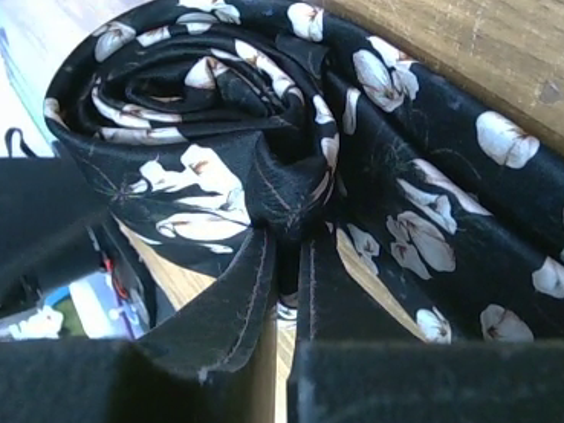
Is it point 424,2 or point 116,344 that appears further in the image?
point 424,2

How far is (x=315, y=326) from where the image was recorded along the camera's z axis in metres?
0.09

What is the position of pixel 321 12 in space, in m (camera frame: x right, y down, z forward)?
(0.009, -0.045, 0.131)

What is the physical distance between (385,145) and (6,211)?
132 millimetres

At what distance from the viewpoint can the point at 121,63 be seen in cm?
15.1

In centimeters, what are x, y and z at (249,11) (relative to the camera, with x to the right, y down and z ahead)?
(-0.8, -4.8, 14.2)

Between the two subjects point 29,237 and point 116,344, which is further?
point 29,237

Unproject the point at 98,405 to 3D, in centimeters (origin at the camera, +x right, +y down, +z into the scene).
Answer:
(-1.0, 1.0, 3.4)

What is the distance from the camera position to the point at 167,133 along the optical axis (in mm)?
138

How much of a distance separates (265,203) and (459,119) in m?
0.04

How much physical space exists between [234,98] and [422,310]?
0.07 metres

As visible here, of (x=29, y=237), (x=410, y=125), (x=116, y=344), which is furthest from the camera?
(x=29, y=237)

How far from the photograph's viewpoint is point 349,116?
5.41 inches

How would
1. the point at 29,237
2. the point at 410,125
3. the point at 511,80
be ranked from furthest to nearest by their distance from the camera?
1. the point at 29,237
2. the point at 410,125
3. the point at 511,80

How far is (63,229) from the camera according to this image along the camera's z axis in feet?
0.64

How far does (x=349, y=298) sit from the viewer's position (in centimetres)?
9.6

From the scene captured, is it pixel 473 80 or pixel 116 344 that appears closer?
pixel 116 344

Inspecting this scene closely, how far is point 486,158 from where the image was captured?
0.355 ft

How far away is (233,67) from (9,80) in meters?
0.64

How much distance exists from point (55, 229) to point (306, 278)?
0.381 ft

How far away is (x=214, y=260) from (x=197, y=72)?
0.05m

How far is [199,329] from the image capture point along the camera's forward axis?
85mm

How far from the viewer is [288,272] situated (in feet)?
0.36
